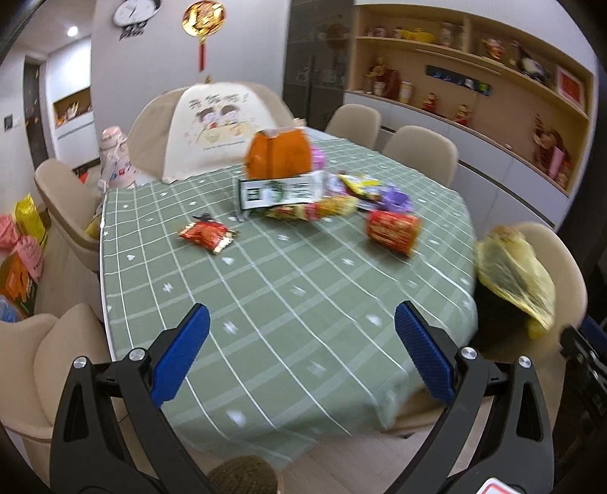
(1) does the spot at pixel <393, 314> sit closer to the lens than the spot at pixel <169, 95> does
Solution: Yes
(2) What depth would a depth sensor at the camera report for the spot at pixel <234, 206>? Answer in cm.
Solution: 44.2 centimeters
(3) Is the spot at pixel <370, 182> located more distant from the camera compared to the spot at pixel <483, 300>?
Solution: Yes
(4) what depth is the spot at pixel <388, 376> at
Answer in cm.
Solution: 21.9 centimeters
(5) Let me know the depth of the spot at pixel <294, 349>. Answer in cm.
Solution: 23.9 centimeters
